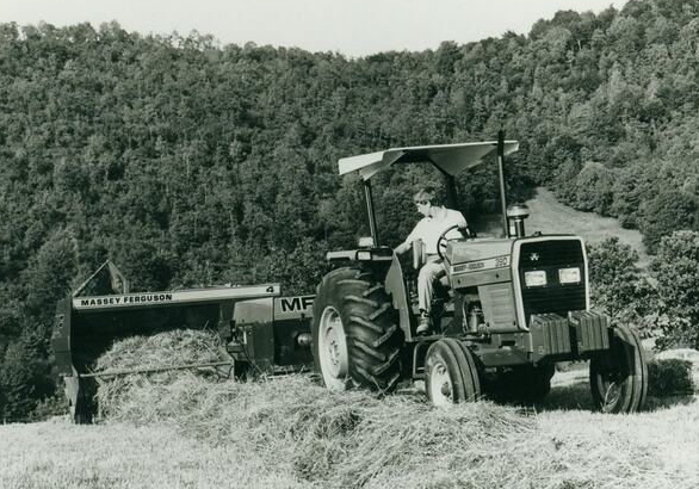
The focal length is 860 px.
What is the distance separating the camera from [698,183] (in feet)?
173

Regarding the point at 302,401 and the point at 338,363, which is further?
the point at 338,363

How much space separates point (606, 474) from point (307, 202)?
184 feet

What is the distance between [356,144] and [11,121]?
2667cm

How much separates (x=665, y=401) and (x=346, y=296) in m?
3.00

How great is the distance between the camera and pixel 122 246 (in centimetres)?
5837

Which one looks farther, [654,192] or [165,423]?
[654,192]

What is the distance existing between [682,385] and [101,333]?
253 inches

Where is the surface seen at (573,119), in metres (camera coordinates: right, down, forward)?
(16.35, -9.12, 62.94)

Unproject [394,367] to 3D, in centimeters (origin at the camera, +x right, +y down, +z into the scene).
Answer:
(38, 106, 741)

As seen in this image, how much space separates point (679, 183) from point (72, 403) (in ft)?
167

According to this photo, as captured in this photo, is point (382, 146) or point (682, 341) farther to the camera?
point (382, 146)

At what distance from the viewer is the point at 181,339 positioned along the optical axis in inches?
406

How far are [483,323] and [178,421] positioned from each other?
3242 millimetres

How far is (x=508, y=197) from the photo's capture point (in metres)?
7.81

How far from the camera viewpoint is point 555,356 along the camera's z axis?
652 cm

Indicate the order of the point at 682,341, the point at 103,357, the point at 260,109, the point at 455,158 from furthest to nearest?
1. the point at 260,109
2. the point at 682,341
3. the point at 103,357
4. the point at 455,158

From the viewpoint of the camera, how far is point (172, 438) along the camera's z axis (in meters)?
7.83

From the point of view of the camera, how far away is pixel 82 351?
10.1 meters

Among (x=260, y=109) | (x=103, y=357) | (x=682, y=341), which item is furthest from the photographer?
(x=260, y=109)

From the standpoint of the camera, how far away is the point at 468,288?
7312mm

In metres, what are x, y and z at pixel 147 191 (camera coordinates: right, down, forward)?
(-16.00, -4.20, 67.86)

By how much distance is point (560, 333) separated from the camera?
253 inches
